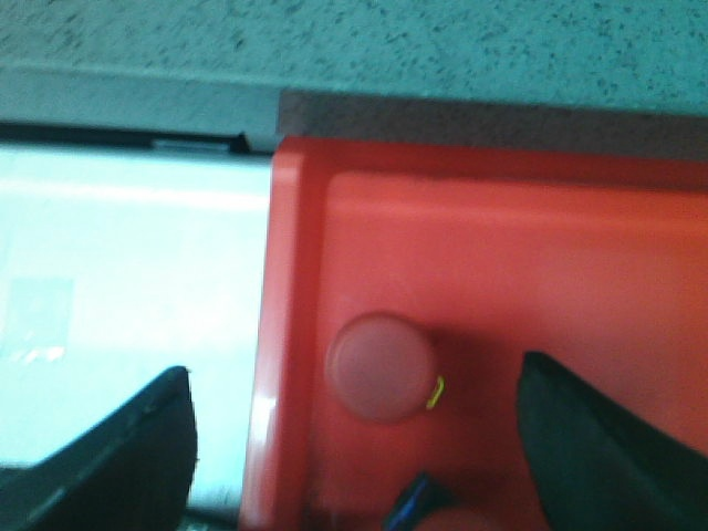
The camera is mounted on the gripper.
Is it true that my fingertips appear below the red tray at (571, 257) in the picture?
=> yes
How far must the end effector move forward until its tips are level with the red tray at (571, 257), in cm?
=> 15.5
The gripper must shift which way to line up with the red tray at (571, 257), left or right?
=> right
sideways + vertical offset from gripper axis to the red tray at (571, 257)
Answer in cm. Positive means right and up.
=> 10.5, -2.6
